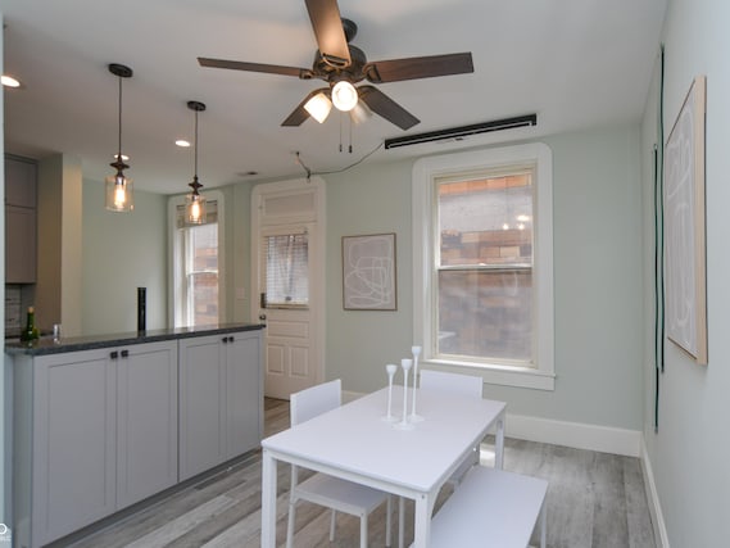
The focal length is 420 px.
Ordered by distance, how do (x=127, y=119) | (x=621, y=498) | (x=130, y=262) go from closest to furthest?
(x=621, y=498)
(x=127, y=119)
(x=130, y=262)

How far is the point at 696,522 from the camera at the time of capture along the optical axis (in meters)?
1.30

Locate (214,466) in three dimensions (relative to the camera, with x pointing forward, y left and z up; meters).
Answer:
(2.98, 1.04, -1.34)

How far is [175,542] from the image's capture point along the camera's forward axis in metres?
2.24

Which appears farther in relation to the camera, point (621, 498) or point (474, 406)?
point (621, 498)

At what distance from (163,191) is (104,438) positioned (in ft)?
13.7

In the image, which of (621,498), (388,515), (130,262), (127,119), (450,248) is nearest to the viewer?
(388,515)

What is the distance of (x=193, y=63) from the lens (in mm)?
2427

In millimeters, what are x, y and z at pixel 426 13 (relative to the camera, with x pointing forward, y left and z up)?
(1927, -286, 1200)

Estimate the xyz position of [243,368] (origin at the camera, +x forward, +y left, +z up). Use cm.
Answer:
(323, 92, -72)

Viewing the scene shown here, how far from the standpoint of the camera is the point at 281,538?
2273mm

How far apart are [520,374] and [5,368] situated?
11.2 feet

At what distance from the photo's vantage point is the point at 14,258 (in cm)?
420

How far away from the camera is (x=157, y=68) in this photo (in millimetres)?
2479

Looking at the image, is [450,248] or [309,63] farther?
[450,248]

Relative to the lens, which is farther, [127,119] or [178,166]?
[178,166]

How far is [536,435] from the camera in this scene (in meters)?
3.48

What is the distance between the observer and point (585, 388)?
3321 millimetres

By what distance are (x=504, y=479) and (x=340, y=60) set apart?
1.97m

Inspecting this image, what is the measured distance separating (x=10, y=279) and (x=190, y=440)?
112 inches

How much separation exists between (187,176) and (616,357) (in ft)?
15.5

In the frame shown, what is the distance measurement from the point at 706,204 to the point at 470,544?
1.29 m

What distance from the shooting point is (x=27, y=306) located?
4.40 m
